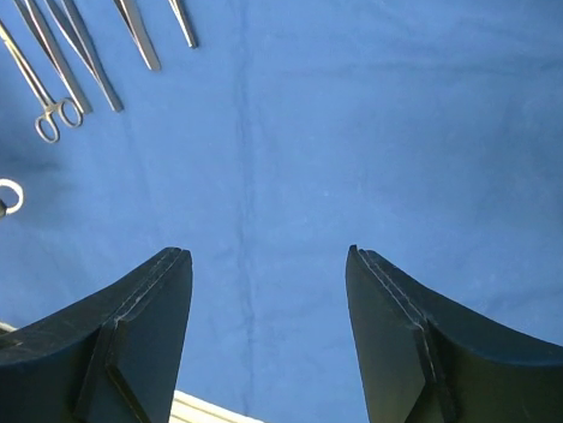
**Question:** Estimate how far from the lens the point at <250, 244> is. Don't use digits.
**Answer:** Thirty-eight centimetres.

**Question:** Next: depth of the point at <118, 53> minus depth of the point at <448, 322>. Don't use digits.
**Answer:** Twenty-six centimetres.

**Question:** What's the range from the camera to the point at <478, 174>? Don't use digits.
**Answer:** Twenty-nine centimetres.

